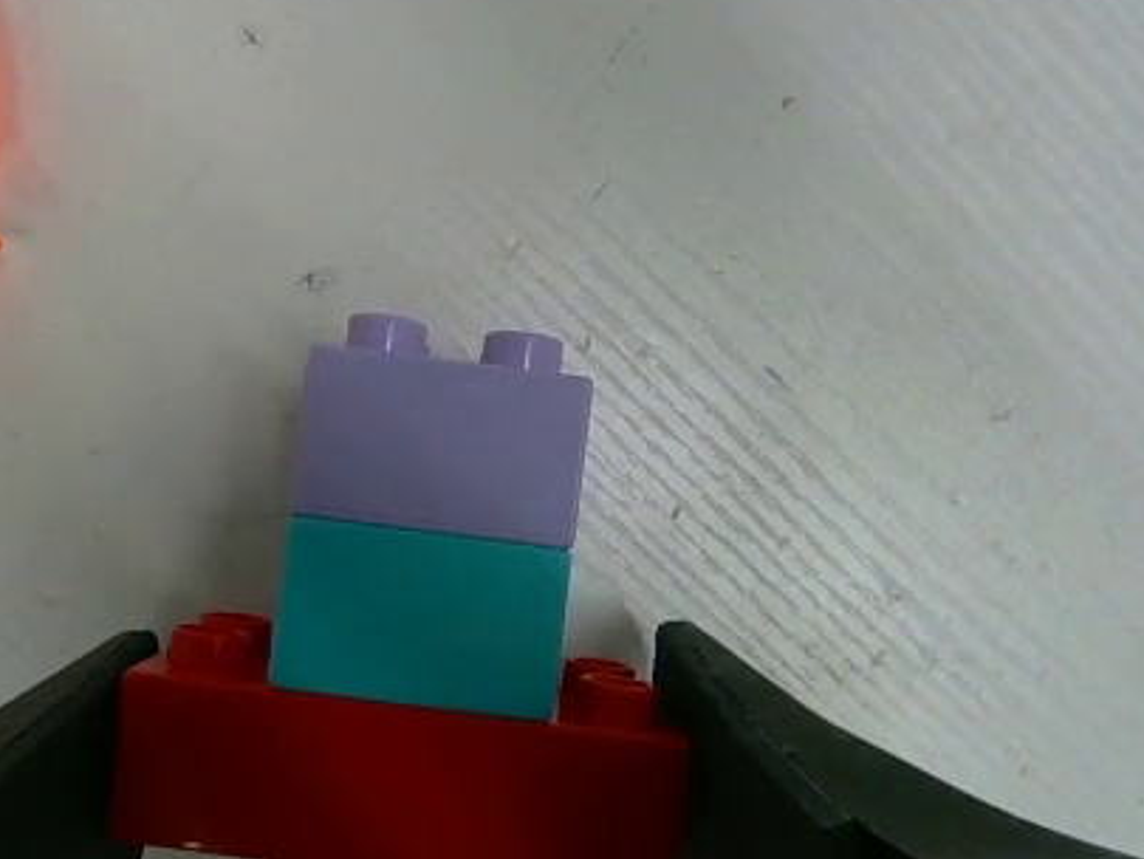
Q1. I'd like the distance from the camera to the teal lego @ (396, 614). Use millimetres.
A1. 123 mm

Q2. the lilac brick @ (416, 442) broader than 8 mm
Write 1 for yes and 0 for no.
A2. 1

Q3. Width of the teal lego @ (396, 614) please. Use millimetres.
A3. 19 mm

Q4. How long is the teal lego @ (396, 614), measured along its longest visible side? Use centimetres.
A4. 3.1 cm

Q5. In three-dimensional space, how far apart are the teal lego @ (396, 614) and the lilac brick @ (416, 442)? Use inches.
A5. 0.7 in

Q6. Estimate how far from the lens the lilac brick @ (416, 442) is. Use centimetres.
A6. 12.3 cm

